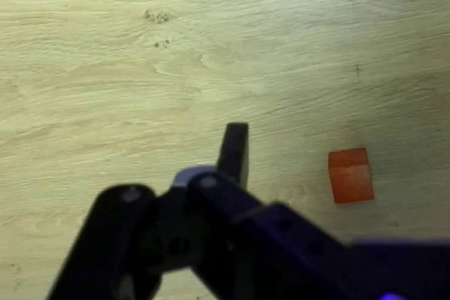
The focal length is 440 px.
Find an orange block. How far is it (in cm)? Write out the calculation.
Position in the image: (351, 185)
Edges: (346, 150), (353, 201)
Apparent size = sqrt((353 - 346)^2 + (201 - 150)^2) = 51 px
Actual size ≈ 5.0 cm
Distance = focal length * actual size / apparent size = 440 * 5.0 / 51 = 43.1 cm
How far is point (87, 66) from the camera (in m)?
0.462
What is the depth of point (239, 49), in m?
0.438
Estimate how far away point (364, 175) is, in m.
0.424
